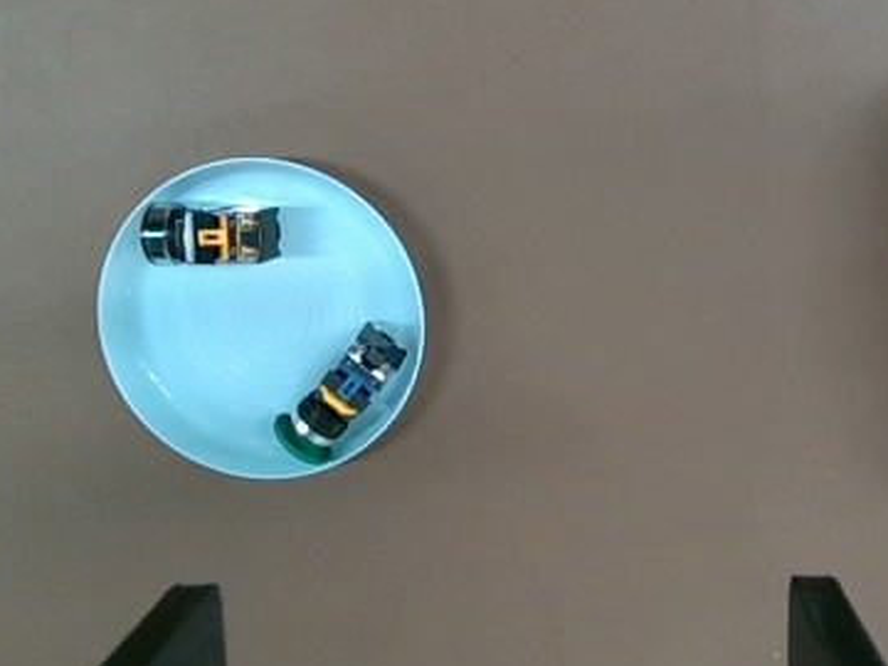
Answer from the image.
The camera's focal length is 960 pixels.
Tell me how much farther the gripper must advance to line up with the plate near (220, 376). [inches]
Roughly 15.2 in ahead of the tips.

How much lateral travel brings the tool tip in line with the plate near (220, 376), in inches?
About 7.7 in to the left.

